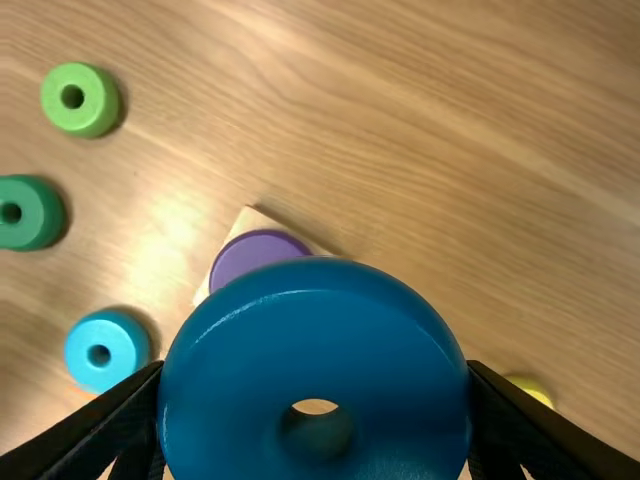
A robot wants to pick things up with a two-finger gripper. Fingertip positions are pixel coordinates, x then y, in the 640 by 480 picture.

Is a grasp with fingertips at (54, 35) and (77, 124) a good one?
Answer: No

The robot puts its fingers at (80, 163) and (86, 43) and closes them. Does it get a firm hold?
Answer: Yes

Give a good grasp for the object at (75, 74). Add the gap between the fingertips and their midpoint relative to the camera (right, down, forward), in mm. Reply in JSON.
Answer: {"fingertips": [[72, 148], [105, 56]], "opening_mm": 74, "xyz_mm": [-169, -104, 289]}

